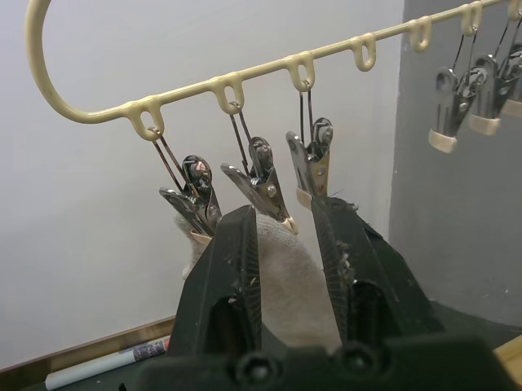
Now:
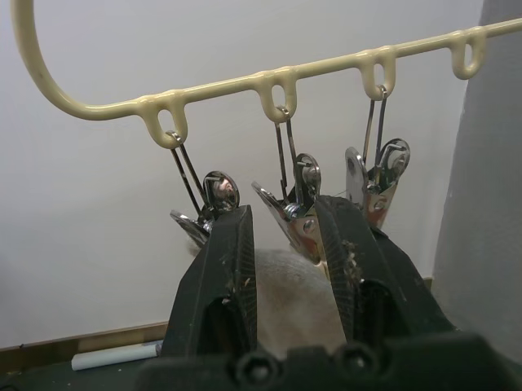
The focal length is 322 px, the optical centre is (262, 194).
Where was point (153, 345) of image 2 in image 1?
[131, 351]
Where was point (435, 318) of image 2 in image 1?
on the gripper
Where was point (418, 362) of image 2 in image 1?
on the gripper
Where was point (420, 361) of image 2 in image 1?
on the gripper
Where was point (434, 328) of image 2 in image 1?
on the gripper
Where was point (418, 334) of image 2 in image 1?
on the gripper
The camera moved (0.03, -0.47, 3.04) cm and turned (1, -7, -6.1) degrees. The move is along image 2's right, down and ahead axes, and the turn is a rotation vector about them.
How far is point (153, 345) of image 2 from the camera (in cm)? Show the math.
In image 1: (131, 351)
Lens distortion: small
Corrected for the turn = (131, 351) rotated by (-1, 7, 6.1) degrees = (159, 339)
Shift in x = 159 − 153 = 6 px, too small to triangulate
Depth by eye ≈ 97.8 cm
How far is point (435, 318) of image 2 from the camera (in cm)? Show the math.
In image 1: it moves with the camera, so can't triangulate
Depth by eye ≈ 5.9 cm
